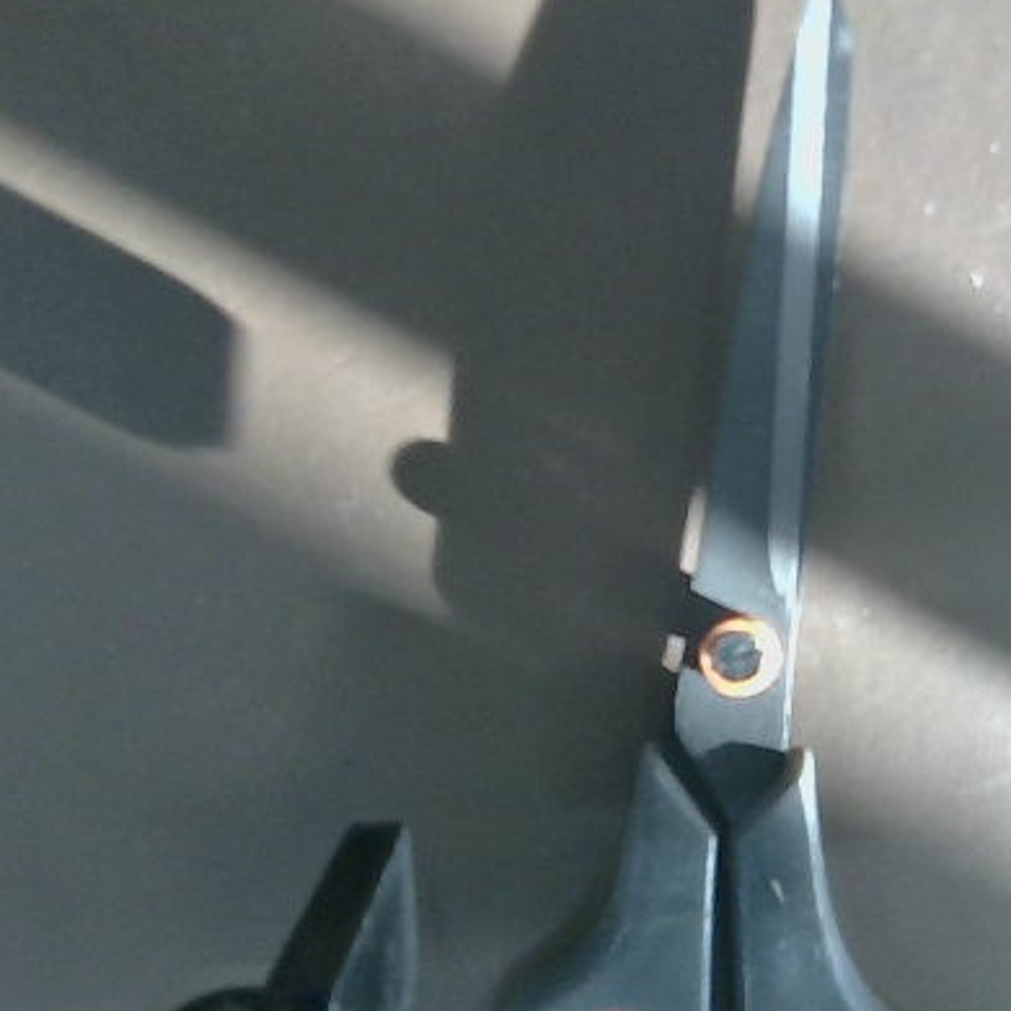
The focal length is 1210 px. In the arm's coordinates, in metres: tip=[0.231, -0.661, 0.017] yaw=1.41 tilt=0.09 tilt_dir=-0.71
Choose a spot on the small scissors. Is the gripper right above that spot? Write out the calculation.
Small scissors: at (748, 800)
Spot straight below the gripper: (725, 853)
Error right in the image: about 0.003 m
Error up in the image: about 0.006 m
Image right, in the arm's axes = (cos(yaw), sin(yaw)) = (cos(1.41), sin(1.41)) = (0.160, 0.987)
Image up, in the arm's axes = (-sin(yaw), cos(yaw)) = (-0.987, 0.160)
Move = error right * image right + error up * image up = 0.003 * (0.160, 0.987) + 0.006 * (-0.987, 0.160) = (-0.005, 0.004) m
New position = tip + move = (0.231, -0.661) + (-0.005, 0.004) = (0.226, -0.657) m
Distance to move = sqrt((-0.005)^2 + 0.004^2) = 0.006 m
Lined up (within 0.02 m)? 0.006 < 0.02, so yes
